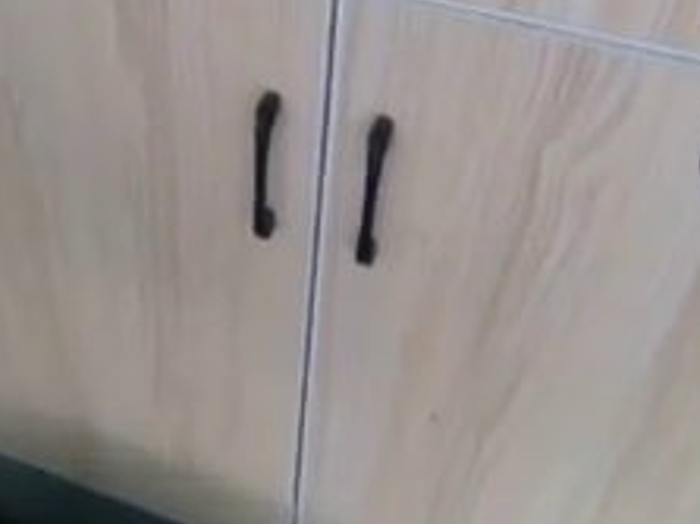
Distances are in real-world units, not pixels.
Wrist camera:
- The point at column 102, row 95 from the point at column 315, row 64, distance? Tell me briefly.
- Just about 16.7 cm.
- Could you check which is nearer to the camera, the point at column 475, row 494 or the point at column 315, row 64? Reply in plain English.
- The point at column 315, row 64, by the look of it.
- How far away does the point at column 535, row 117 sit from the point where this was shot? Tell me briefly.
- Maybe 59.2 cm.
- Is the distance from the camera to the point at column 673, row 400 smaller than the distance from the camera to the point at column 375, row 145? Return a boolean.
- False
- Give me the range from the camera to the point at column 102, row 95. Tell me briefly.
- 68.2 cm from the camera.
